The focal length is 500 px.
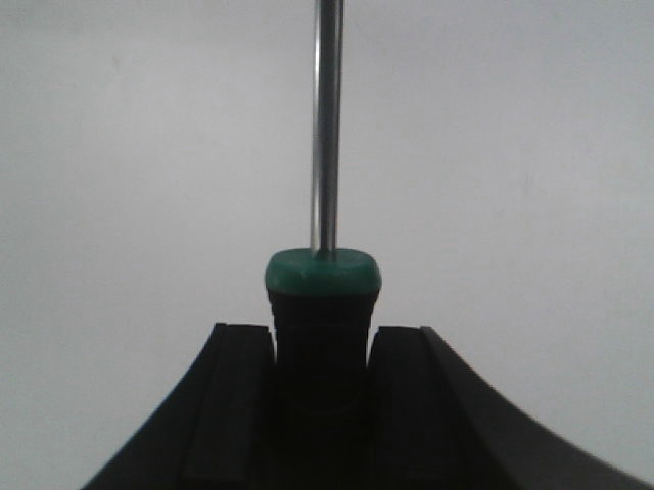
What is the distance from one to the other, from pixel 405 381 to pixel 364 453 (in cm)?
1.4

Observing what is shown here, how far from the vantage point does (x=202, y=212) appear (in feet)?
1.16

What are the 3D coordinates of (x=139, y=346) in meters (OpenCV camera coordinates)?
(-0.124, 0.078, 0.333)

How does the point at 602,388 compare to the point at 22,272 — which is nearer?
the point at 602,388

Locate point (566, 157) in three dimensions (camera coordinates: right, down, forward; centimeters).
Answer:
(15.5, -4.6, 33.1)

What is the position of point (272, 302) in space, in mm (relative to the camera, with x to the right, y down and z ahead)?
(-11, 14, 98)

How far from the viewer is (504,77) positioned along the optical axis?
35.1cm

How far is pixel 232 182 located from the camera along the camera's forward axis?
0.36m

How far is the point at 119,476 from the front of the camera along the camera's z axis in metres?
0.07

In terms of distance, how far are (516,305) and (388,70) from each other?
184 mm

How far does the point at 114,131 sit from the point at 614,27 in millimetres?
363

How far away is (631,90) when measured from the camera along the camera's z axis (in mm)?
338

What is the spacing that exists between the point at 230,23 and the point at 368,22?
106mm

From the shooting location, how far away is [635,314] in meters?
0.30

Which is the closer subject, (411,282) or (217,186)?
(411,282)

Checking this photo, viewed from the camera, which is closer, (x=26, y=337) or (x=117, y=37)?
(x=26, y=337)

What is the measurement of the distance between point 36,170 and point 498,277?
13.25 inches

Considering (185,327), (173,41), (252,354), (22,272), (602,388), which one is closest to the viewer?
(252,354)

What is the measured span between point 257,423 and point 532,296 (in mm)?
273

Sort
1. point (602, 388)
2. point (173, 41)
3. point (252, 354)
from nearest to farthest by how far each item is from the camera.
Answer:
1. point (252, 354)
2. point (602, 388)
3. point (173, 41)

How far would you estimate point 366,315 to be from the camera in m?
0.10

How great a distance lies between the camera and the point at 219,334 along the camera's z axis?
9.8 centimetres

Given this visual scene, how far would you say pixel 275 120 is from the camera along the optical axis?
1.200 ft
